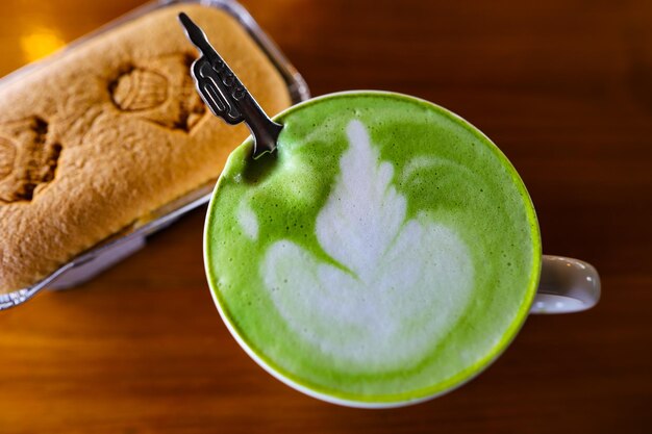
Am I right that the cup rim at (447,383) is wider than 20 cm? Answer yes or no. no
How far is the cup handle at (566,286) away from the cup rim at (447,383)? 5.0 cm
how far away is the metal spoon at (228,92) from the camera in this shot 26.1 cm
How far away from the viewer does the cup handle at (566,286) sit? 25.7 cm
